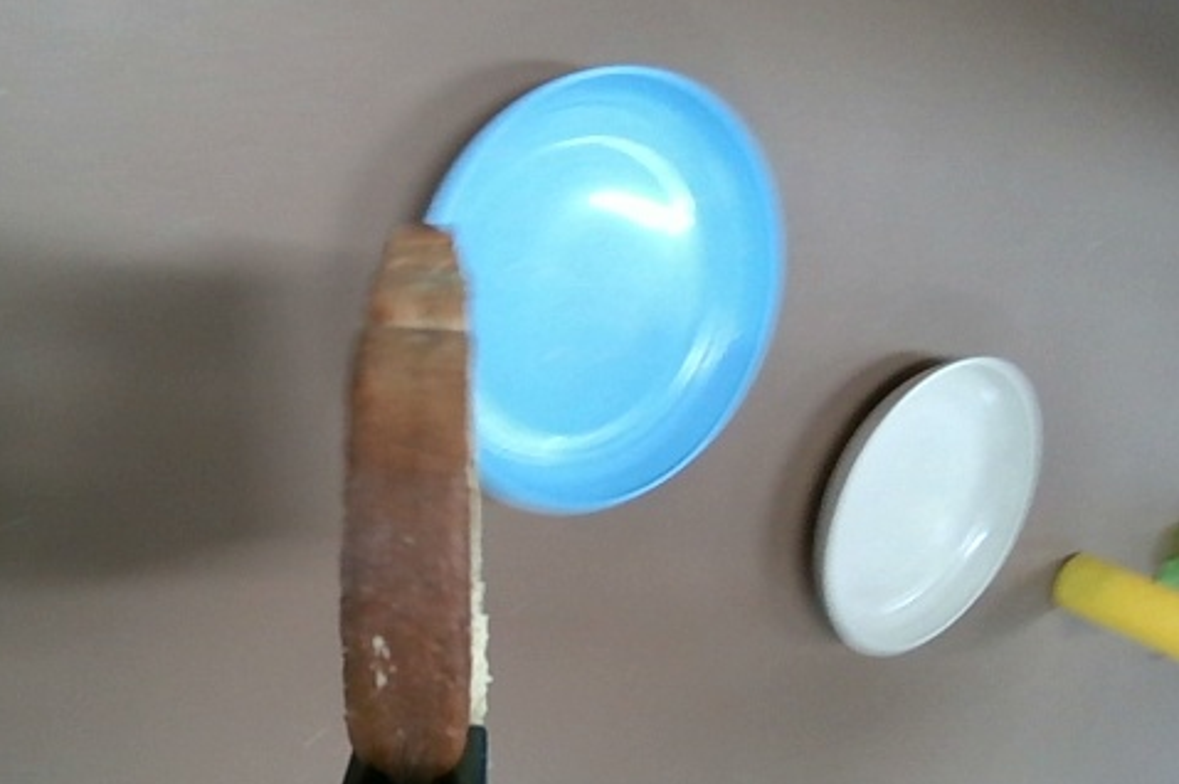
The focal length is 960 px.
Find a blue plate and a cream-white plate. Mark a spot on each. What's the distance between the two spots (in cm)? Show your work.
Blue plate: at (635, 284), depth ~ 45.0 cm
Cream-white plate: at (931, 501), depth ~ 63.5 cm
Offset across the image ~ 25.7 cm
Depth offset = 63.5 - 45.0 = 18.5 cm
Total distance = sqrt(offset across the image**2 + depth offset**2) = sqrt(25.7**2 + 18.5**2) = 31.7 cm
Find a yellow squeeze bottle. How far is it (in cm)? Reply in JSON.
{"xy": [1158, 617], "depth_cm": 73.3}
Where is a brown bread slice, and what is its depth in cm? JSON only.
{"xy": [413, 523], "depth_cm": 13.7}
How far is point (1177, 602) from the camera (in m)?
0.73
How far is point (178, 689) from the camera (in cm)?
40.4
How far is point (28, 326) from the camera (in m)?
0.33
